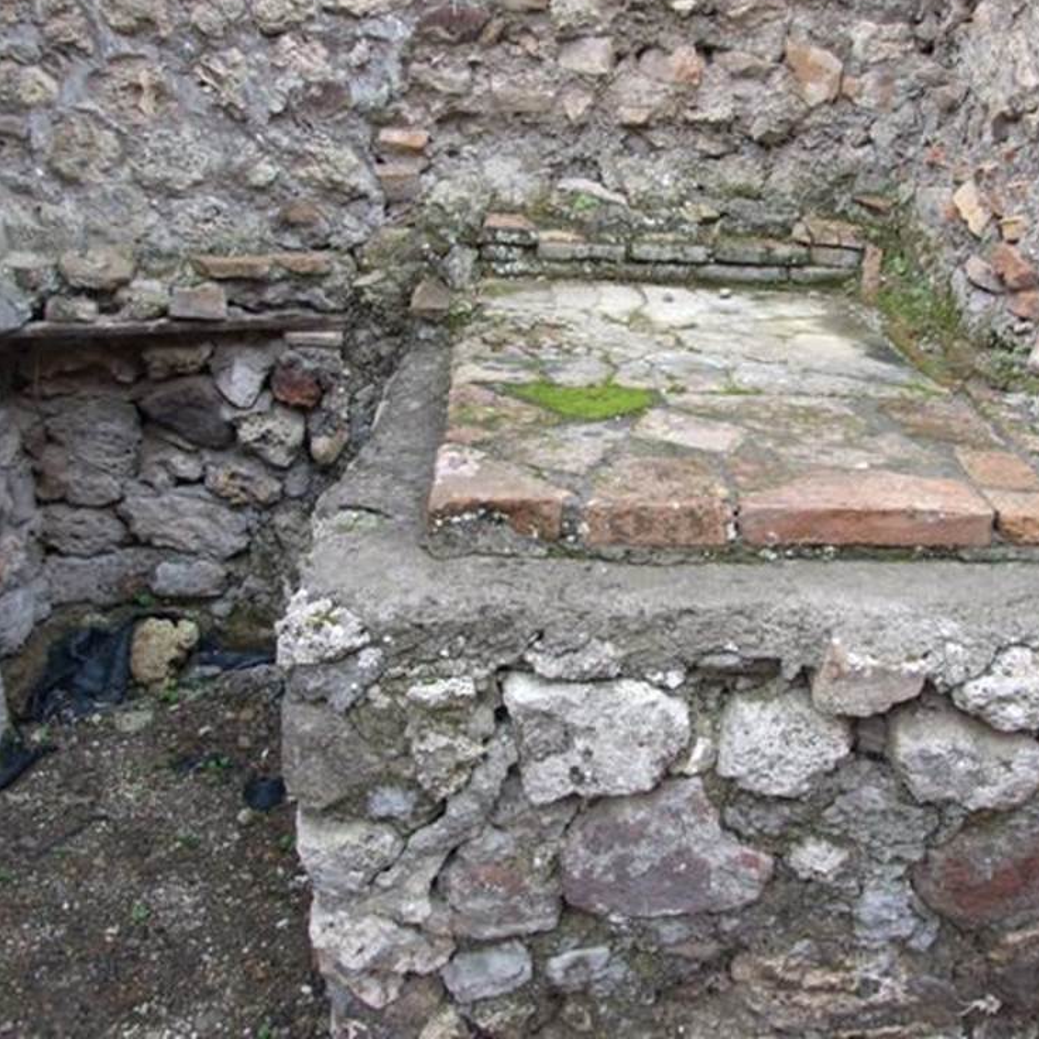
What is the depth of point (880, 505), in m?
1.637
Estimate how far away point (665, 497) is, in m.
1.609
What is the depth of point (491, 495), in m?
1.606
